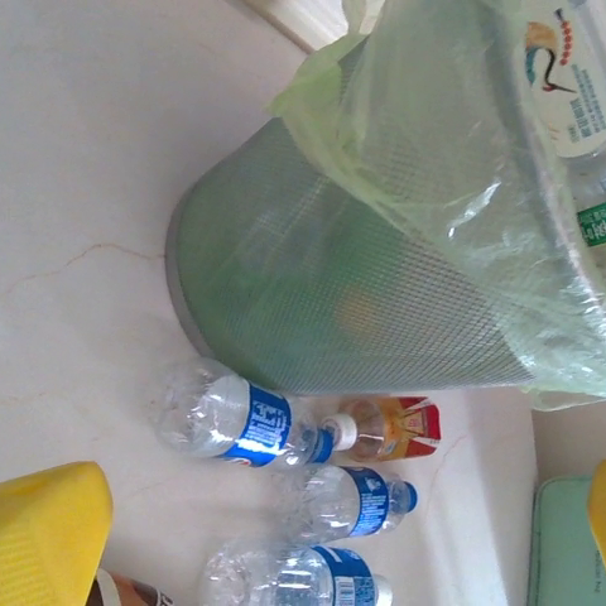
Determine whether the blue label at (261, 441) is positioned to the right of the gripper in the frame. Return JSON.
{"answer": false}
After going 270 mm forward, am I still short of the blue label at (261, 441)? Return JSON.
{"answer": false}
